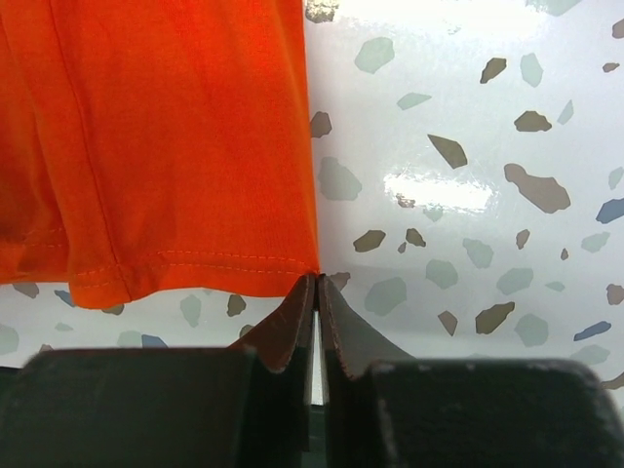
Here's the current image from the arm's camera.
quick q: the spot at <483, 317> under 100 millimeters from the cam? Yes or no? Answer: no
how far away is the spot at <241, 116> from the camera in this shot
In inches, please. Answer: about 6 inches
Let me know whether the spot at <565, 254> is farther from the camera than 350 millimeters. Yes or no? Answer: no
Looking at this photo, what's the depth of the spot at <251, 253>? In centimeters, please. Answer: about 16 centimeters
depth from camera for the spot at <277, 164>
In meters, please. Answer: about 0.14 meters
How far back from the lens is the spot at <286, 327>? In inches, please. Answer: about 4 inches
